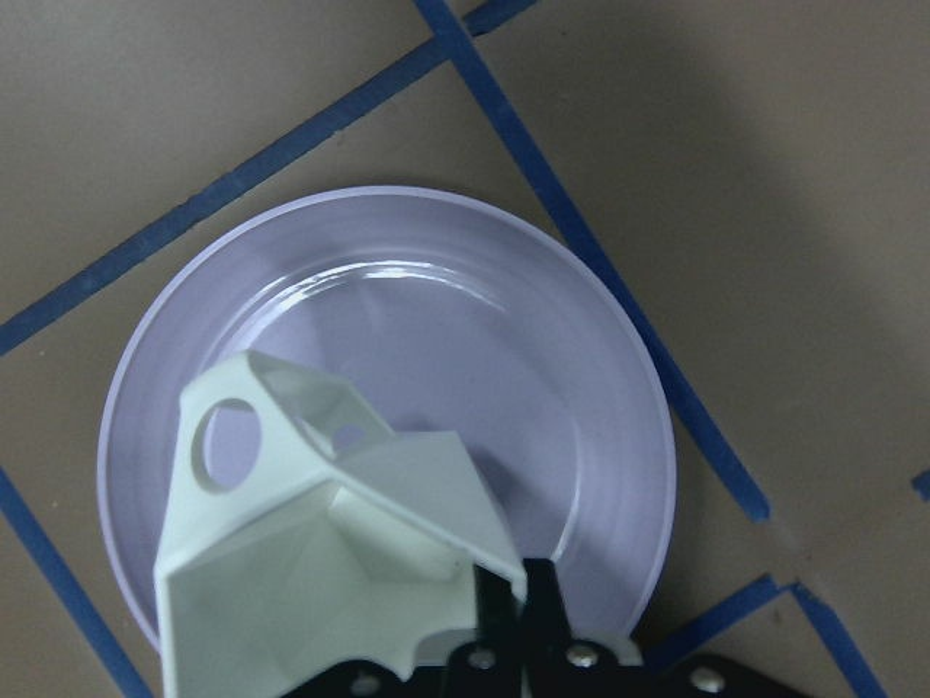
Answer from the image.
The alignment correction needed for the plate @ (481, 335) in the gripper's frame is 0.8 cm to the left and 5.4 cm up.
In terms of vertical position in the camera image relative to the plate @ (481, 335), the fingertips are further down.
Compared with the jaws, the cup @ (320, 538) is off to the left.
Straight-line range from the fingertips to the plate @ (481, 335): 11.0 cm.
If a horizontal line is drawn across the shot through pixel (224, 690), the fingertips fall above it.
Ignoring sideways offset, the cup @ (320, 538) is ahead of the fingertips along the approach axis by 4.1 cm.
